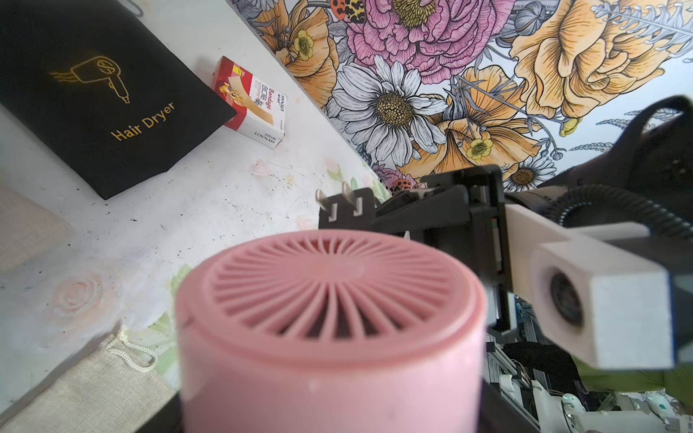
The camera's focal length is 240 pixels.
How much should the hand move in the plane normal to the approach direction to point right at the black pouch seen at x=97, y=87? Left 31.8 centimetres, then up 7.8 centimetres.
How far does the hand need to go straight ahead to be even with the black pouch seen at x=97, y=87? Around 29.2 centimetres.
